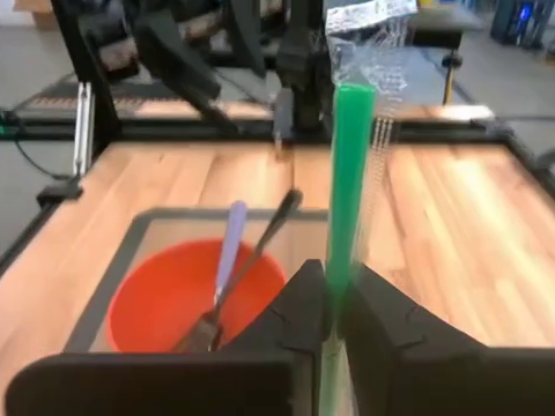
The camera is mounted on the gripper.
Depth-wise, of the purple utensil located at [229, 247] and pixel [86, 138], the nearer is the purple utensil located at [229, 247].
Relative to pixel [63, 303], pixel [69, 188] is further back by 0.160 m.
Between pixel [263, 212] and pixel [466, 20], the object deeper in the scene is pixel [466, 20].
